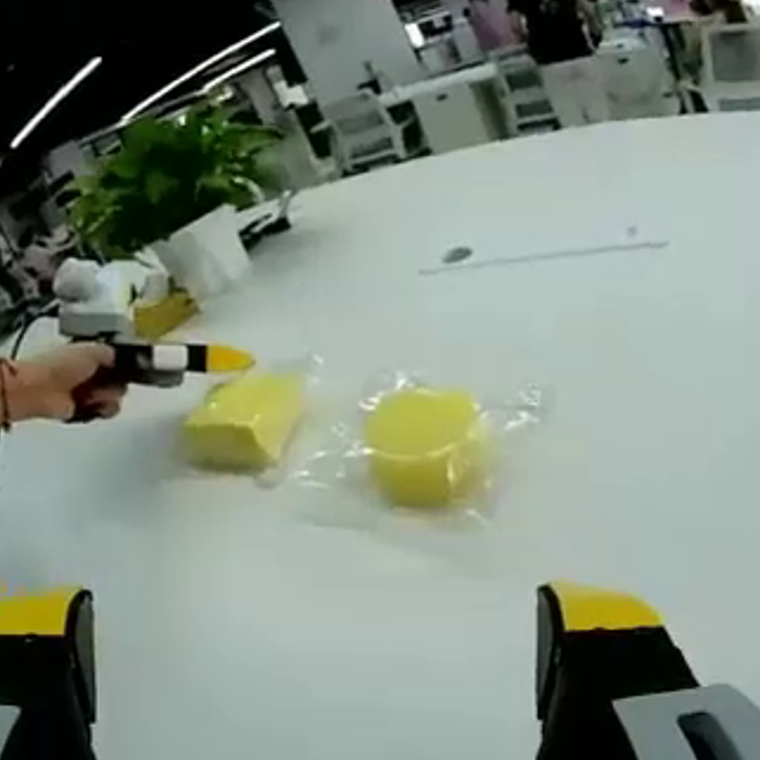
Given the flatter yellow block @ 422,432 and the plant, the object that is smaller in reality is the flatter yellow block.
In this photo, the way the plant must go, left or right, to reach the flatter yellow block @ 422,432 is right.
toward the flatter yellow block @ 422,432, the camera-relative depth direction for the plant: closer
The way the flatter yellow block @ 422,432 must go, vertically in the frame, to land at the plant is up.
